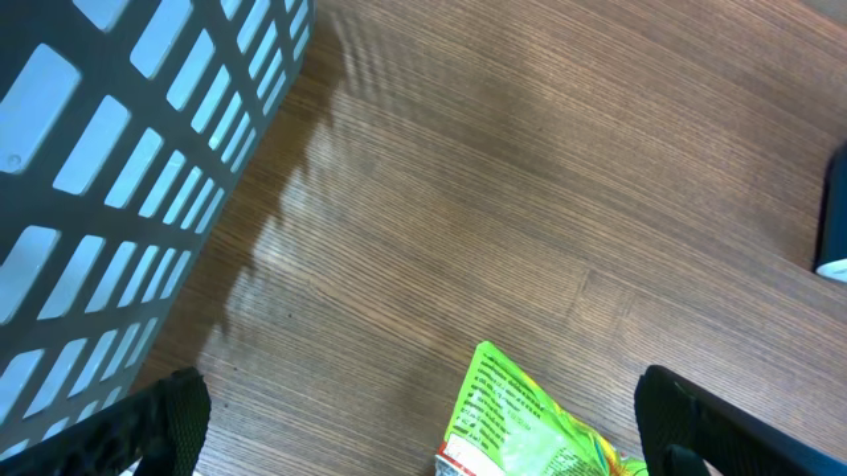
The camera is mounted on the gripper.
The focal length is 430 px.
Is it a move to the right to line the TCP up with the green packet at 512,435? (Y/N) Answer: Y.
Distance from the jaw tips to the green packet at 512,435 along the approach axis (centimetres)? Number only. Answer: 10.4
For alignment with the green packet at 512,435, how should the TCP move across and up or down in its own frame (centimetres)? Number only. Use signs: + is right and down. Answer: (5.2, 14.1)
